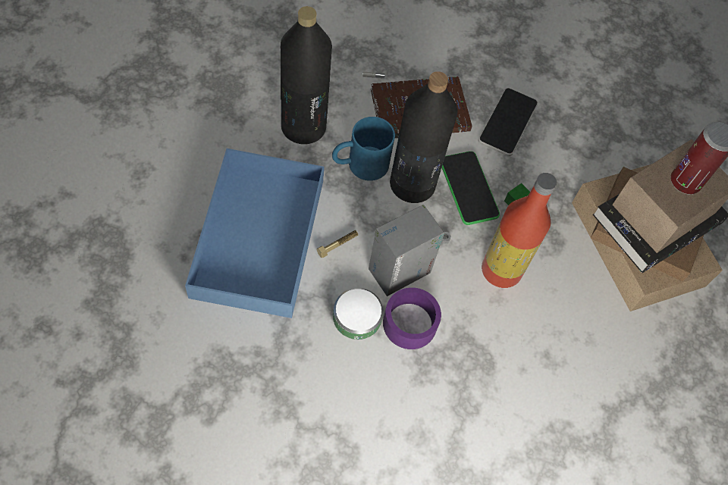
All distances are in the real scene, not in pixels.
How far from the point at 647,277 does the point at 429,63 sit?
0.623m

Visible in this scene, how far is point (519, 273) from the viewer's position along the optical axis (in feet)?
4.879

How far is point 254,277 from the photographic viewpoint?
1.498 metres

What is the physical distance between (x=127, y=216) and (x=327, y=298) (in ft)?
1.290

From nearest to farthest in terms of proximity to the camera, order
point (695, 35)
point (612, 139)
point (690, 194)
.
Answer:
point (690, 194), point (612, 139), point (695, 35)

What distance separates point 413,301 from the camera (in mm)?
1494

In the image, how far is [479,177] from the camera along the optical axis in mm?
1628

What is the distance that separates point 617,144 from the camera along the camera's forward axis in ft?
5.582

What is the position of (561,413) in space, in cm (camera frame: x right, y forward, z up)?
(33.0, 143.1, -28.6)

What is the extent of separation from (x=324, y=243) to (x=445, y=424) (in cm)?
38.7

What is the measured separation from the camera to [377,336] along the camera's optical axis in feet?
4.817

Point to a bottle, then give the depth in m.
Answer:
[423, 140], 1.421 m

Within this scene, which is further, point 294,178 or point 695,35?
point 695,35

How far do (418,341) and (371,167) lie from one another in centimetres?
34.5

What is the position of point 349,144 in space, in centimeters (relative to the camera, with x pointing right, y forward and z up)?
(-2.7, 154.9, 17.8)

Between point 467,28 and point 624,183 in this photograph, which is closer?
point 624,183

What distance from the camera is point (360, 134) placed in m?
1.599

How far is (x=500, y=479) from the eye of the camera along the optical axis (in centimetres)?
137.1
